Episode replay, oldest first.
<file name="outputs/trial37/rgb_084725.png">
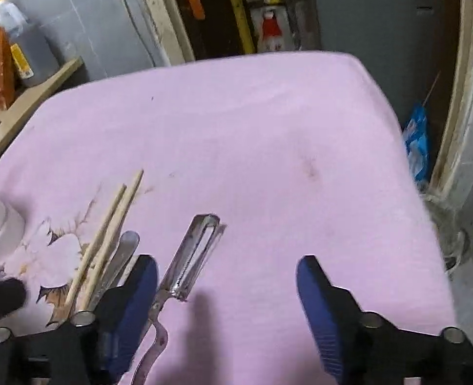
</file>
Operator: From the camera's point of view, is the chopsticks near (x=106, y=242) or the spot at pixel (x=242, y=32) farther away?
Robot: The spot at pixel (x=242, y=32).
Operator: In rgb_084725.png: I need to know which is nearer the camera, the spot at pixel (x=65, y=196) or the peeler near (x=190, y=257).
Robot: The peeler near (x=190, y=257).
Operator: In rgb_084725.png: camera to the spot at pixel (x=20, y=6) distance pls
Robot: Approximately 0.477 m.
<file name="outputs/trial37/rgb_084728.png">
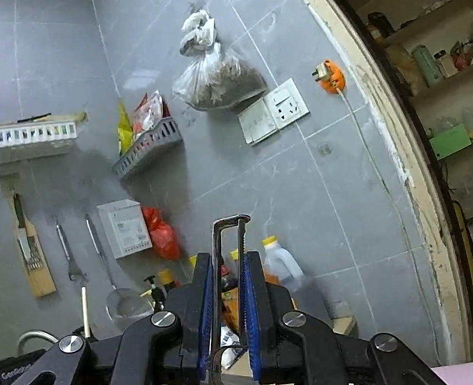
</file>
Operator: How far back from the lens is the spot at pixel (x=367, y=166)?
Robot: Approximately 0.547 m.
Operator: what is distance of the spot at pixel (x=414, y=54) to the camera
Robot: Approximately 1.410 m.
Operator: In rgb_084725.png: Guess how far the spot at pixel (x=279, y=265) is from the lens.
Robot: Approximately 0.154 m.
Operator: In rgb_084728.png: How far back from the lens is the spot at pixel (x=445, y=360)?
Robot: Approximately 0.479 m.
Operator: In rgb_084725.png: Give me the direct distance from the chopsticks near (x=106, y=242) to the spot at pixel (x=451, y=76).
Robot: Approximately 0.841 m.
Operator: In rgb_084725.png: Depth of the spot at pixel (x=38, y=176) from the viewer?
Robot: Approximately 0.274 m.
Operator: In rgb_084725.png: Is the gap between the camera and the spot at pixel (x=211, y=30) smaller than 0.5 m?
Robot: Nope.
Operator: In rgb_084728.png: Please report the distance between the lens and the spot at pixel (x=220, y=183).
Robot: Approximately 0.788 m.
